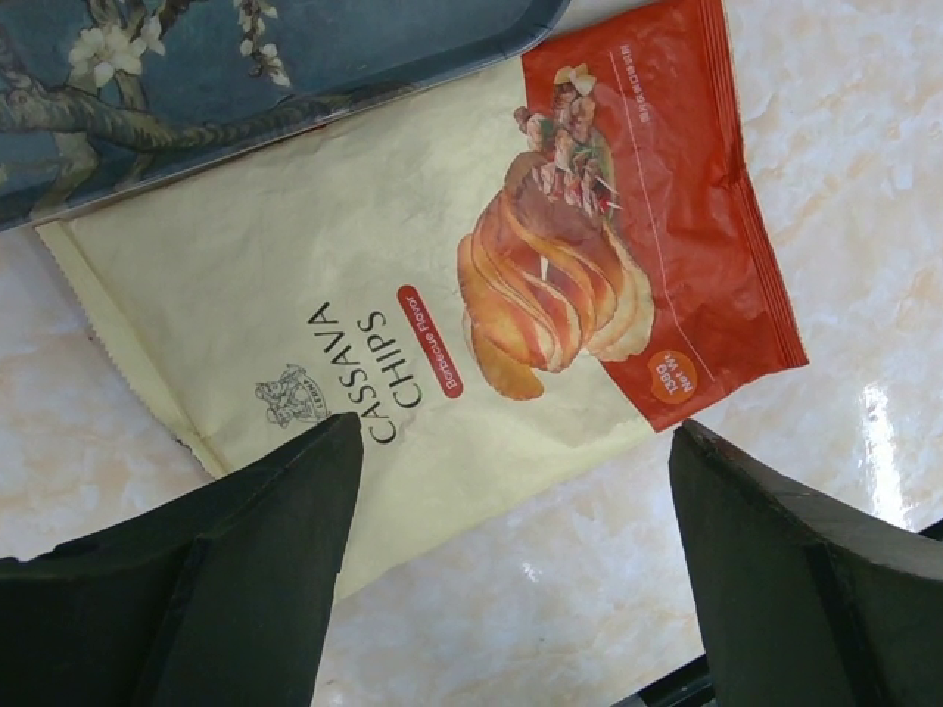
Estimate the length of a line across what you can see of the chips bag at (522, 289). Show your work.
Physical span ≈ 28.9 cm
Endpoints: (163, 422), (756, 204)
Span in the image = √((756 - 163)² + (422 - 204)²) = 632 px
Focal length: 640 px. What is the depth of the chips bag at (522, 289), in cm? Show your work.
Depth = focal length · physical span / span in the image = 640 · 28.9 / 632 = 29.3 cm
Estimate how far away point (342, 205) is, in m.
0.247
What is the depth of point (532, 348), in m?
0.286
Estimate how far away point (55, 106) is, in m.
0.228
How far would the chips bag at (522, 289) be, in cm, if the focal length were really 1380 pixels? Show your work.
Depth = focal length · physical span / span in the image = 1380 · 28.9 / 632 = 63.1 cm
